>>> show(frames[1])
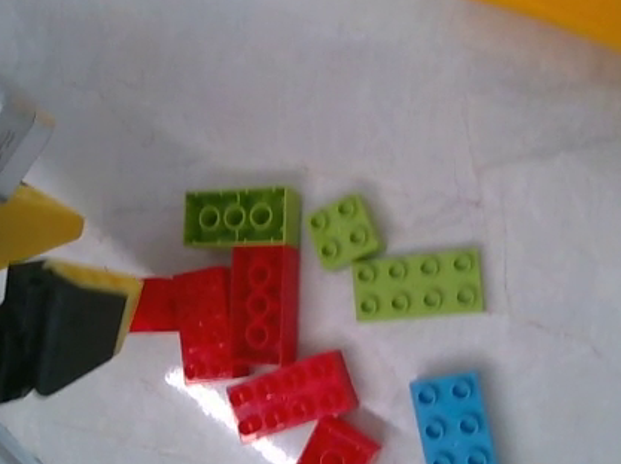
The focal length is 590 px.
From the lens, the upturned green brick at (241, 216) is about 33 centimeters away.
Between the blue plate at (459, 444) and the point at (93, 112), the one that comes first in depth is the blue plate at (459, 444).
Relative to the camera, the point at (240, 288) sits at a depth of 32 centimeters.
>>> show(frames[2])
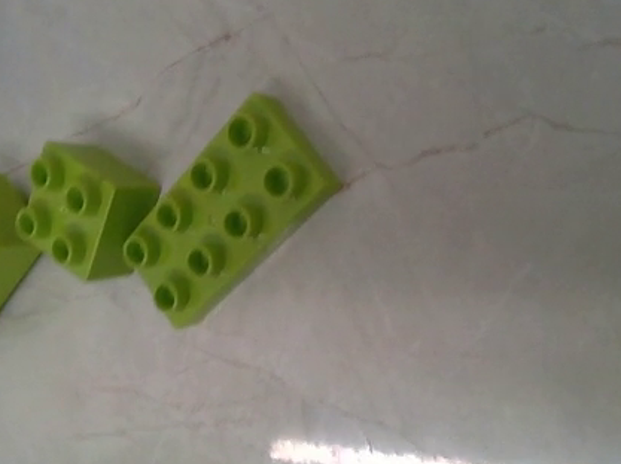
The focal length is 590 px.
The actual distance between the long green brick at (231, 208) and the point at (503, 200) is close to 7 centimeters.
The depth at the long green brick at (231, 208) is 15 centimeters.
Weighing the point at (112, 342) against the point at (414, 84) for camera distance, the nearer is the point at (414, 84).
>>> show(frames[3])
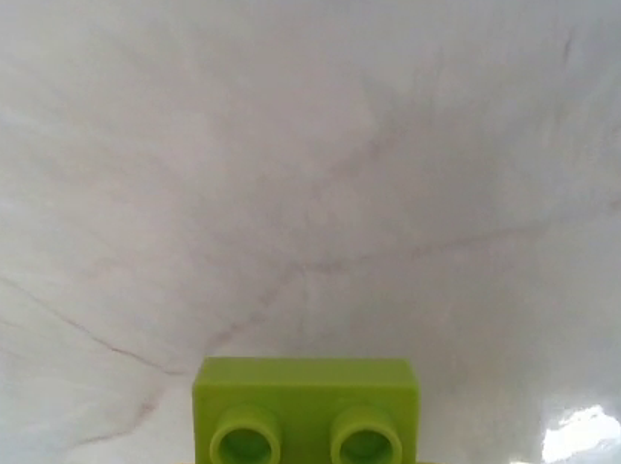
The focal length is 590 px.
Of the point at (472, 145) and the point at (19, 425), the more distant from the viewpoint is the point at (19, 425).
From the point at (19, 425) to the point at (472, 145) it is 11 centimeters.
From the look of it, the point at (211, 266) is 12 centimeters from the camera.
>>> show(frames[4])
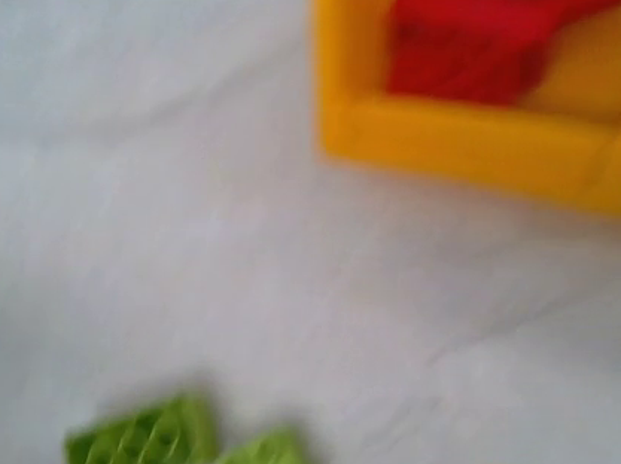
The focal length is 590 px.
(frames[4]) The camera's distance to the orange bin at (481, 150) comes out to 21 centimeters.
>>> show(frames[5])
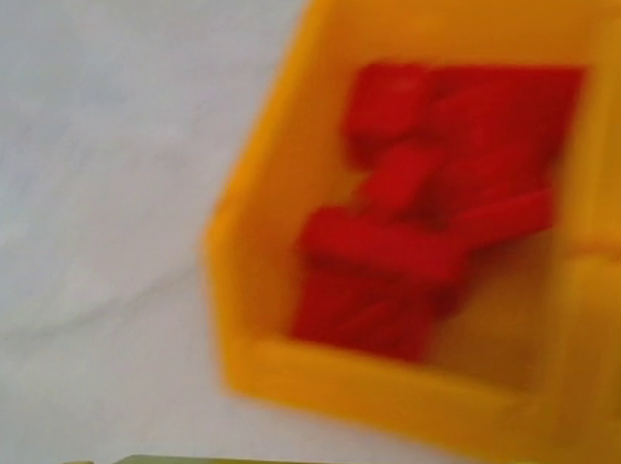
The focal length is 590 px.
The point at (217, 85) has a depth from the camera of 35 centimeters.
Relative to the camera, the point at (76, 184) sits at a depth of 34 centimeters.
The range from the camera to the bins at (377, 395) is 19 centimeters.
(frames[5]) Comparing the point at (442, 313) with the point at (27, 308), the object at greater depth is the point at (27, 308).
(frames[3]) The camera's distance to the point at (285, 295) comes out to 11 centimeters.
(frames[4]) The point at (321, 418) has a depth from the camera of 24 centimeters.
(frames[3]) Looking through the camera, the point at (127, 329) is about 12 centimeters away.
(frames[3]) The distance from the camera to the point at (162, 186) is 12 centimeters.
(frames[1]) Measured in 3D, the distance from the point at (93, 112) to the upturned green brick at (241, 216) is 15 centimeters.
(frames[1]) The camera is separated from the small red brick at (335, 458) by 28 centimeters.
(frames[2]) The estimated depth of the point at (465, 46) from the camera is 13 centimeters.
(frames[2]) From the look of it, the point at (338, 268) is 15 centimeters from the camera.
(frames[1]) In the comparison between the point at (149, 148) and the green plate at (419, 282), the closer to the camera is the green plate at (419, 282).
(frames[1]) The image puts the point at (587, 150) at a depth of 28 centimeters.
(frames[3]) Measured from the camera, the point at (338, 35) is 11 centimeters away.
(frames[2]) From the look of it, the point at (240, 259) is 15 centimeters from the camera.
